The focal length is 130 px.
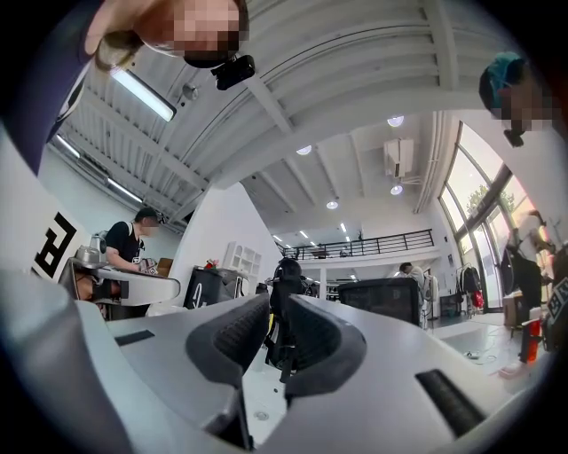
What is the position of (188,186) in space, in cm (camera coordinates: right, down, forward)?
(-201.9, -92.7, 248.3)

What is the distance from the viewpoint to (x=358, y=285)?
0.651 meters

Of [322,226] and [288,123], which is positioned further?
[322,226]

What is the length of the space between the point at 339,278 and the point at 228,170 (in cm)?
606.3

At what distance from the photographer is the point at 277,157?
1.473 meters

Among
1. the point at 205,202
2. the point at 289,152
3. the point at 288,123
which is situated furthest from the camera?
the point at 205,202

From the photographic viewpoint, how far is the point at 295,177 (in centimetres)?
567.9

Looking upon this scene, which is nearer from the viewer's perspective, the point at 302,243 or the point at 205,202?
the point at 205,202

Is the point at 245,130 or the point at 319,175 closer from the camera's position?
the point at 245,130

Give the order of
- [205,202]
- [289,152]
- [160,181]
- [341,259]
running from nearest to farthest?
1. [289,152]
2. [205,202]
3. [160,181]
4. [341,259]

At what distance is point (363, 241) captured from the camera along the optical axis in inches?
208.24

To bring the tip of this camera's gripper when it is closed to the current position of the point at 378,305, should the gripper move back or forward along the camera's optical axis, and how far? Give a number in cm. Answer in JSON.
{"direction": "forward", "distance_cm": 45.2}

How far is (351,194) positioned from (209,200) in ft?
20.774

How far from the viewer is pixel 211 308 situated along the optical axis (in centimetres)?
6.9

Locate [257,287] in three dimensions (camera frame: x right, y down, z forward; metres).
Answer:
(-0.638, 1.531, 3.327)

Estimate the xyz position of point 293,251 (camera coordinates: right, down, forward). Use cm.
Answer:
(59.7, 118.0, 710.9)

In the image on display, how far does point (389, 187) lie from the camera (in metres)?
4.995

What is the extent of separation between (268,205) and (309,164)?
315.7cm

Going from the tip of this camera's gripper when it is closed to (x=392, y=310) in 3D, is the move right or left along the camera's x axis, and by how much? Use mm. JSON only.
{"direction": "right", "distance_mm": 563}

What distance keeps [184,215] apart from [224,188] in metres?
2.061

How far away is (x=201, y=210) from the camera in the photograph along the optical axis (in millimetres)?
1770

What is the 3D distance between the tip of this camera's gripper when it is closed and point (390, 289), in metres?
0.715

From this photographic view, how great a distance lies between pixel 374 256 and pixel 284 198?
4.823m

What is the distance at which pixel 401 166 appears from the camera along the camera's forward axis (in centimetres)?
318.1

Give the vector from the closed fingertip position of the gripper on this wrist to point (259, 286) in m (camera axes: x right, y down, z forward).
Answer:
(-0.586, 1.458, 3.235)

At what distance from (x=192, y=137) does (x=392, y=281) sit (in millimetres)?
2634

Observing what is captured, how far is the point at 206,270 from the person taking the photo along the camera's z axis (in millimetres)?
1423
